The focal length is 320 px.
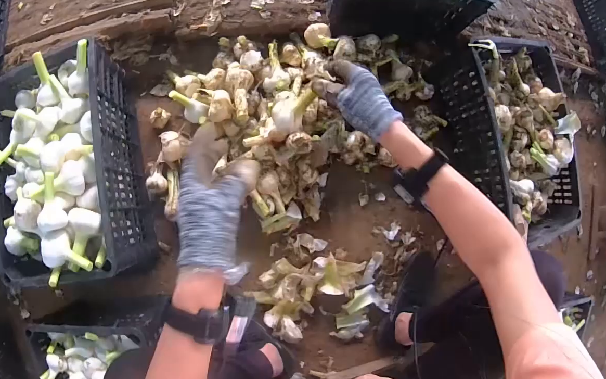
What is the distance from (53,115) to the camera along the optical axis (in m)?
0.452

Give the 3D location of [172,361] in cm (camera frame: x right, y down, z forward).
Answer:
(-12.0, 16.6, 25.6)

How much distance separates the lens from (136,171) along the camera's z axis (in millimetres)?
644

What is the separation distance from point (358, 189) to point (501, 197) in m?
0.332

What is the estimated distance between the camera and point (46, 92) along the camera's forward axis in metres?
0.454

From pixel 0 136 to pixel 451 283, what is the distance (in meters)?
1.120

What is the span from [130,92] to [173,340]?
629 millimetres

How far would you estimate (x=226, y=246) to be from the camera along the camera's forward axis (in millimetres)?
281

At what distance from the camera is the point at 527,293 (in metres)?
0.257

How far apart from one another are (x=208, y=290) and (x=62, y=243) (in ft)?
1.164

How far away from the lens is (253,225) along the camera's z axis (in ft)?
2.268

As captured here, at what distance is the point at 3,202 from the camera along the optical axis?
1.482ft

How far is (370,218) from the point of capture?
749 millimetres

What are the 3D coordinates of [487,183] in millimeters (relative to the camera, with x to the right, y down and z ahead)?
(406, -11, 618)

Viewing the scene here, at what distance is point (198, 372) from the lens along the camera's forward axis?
269 millimetres

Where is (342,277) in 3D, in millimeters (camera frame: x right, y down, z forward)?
(92, 197, 698)

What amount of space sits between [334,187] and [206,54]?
18.43 inches
